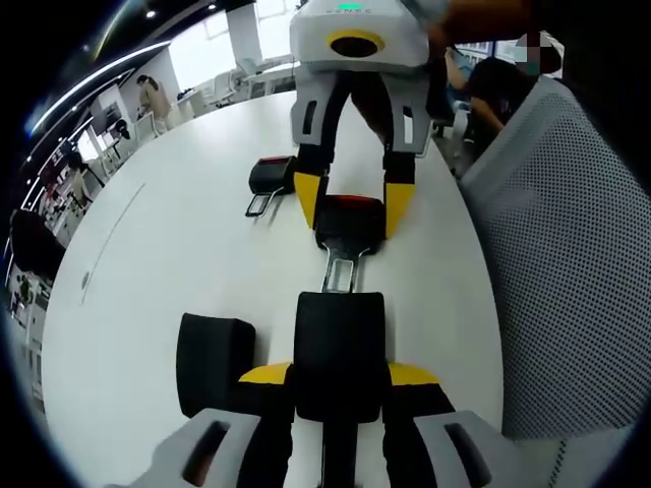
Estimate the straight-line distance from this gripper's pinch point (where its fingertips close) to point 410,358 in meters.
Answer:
0.048

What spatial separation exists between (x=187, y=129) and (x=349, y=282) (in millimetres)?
691

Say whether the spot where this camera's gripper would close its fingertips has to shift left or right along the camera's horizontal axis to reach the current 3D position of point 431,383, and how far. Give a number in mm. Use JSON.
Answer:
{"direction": "right", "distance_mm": 39}

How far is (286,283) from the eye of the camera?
0.533 feet

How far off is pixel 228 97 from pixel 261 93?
4.983ft

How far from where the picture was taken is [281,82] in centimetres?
166.8

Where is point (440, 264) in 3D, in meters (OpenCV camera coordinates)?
(0.085, 0.004, 0.163)

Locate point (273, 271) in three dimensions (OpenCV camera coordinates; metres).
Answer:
(-0.051, 0.009, 0.168)

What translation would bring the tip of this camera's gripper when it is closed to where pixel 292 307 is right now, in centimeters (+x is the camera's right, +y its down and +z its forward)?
(-3.5, -2.4, 3.6)

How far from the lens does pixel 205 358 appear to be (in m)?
0.104

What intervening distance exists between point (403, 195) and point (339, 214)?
5.3cm

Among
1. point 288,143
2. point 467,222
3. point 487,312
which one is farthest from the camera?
point 288,143

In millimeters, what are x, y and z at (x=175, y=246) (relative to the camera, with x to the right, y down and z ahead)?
(-179, -15, 192)

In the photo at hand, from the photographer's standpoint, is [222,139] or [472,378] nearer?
[472,378]

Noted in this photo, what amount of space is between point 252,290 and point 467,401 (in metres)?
0.181

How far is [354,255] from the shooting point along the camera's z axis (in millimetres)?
162

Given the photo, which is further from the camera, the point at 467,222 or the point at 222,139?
the point at 222,139

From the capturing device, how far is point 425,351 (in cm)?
12.9

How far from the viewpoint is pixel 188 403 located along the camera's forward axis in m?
0.090

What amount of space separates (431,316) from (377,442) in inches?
3.76

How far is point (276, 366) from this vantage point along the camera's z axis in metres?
0.098

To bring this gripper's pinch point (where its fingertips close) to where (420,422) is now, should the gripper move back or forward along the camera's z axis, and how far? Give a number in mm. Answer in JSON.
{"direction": "back", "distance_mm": 63}

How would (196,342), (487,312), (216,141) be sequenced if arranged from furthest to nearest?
(216,141) → (487,312) → (196,342)

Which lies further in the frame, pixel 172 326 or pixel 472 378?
pixel 172 326

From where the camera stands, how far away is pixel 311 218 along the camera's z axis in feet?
0.586

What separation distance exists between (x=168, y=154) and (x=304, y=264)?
19.82 inches

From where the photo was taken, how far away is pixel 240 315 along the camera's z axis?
0.150 m
